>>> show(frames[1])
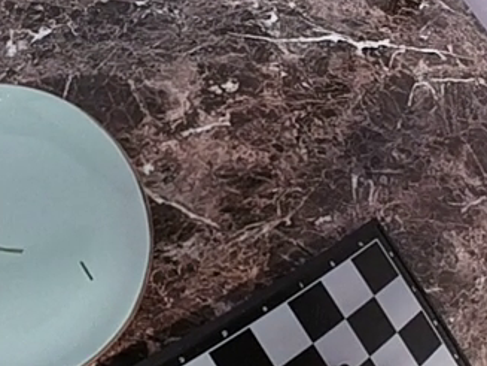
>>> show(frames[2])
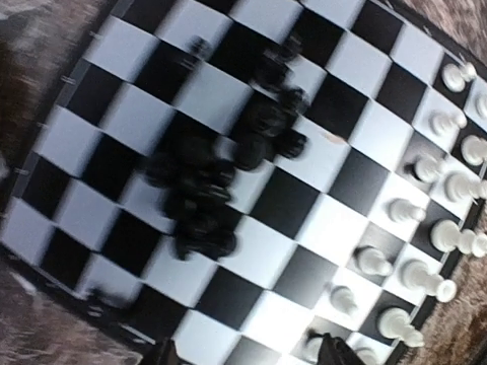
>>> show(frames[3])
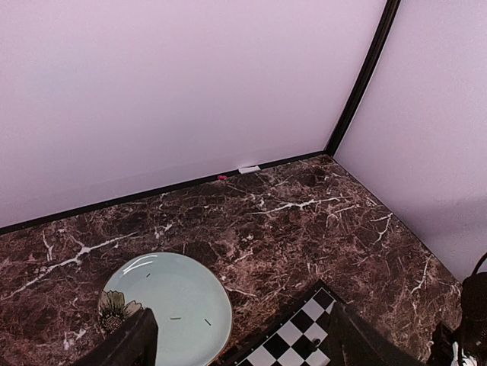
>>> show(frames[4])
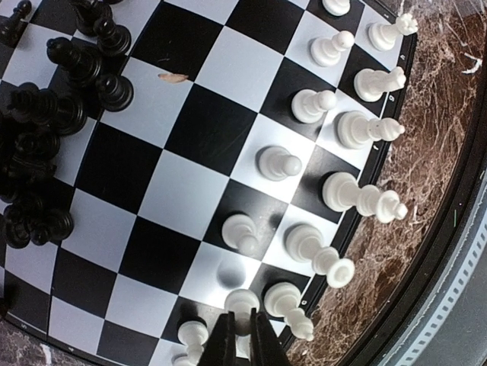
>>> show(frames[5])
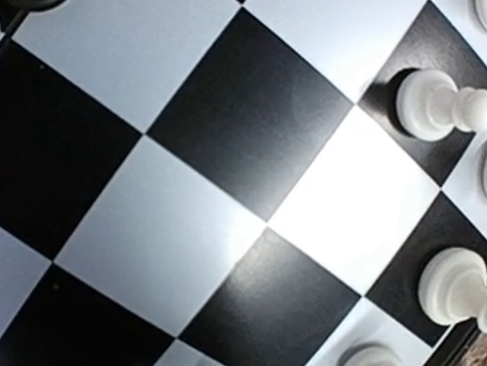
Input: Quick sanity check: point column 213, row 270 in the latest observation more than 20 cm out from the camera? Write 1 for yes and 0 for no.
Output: 0
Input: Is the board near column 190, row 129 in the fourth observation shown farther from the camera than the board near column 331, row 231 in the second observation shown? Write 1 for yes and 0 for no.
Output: 0
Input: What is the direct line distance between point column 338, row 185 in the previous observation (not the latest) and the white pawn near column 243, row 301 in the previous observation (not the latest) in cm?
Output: 6.8 cm
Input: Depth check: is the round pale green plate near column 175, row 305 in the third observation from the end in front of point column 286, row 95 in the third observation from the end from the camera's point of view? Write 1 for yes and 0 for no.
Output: 1
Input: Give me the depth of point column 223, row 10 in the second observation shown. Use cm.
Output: 18.8 cm
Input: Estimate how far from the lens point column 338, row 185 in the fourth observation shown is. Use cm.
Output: 11.6 cm
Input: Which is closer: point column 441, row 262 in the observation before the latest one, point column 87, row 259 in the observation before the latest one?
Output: point column 87, row 259 in the observation before the latest one
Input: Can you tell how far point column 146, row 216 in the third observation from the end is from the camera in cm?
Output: 48.2 cm
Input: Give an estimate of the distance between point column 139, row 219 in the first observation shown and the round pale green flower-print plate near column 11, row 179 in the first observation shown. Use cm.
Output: 8.6 cm
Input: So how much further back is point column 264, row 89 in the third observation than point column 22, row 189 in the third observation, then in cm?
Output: 19.0 cm
